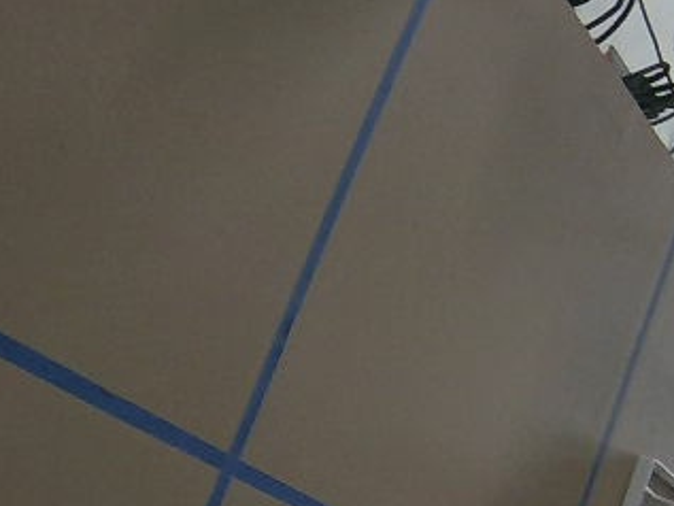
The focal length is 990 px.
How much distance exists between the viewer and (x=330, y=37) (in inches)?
22.06

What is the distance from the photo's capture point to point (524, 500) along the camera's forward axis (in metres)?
0.769

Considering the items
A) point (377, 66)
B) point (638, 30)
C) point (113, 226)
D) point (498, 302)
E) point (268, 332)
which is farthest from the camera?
point (638, 30)

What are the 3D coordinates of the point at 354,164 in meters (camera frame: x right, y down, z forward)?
(0.009, -0.052, 0.586)

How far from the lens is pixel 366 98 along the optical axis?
58.9 cm

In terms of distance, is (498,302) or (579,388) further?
(579,388)

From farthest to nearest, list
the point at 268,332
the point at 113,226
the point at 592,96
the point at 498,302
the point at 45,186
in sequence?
the point at 592,96 → the point at 498,302 → the point at 268,332 → the point at 113,226 → the point at 45,186

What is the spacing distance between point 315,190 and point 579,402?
0.358 metres

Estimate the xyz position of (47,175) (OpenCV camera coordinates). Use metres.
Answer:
(-0.130, -0.035, 0.434)

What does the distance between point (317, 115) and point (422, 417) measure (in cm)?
22.3

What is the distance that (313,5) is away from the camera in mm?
547

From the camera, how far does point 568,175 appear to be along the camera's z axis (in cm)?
76.6

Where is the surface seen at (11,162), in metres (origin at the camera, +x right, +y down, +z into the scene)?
(-0.142, -0.040, 0.419)

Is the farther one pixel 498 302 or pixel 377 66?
pixel 498 302

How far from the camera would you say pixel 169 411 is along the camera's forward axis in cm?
50.1

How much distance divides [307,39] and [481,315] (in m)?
0.252

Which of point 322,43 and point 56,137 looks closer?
point 56,137

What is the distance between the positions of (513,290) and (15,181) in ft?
1.344

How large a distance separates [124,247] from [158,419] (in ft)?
0.304

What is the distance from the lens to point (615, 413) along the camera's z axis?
864 millimetres

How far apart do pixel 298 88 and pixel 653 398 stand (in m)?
0.520

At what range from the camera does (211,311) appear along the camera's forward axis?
516 millimetres

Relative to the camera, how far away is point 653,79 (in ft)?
3.136
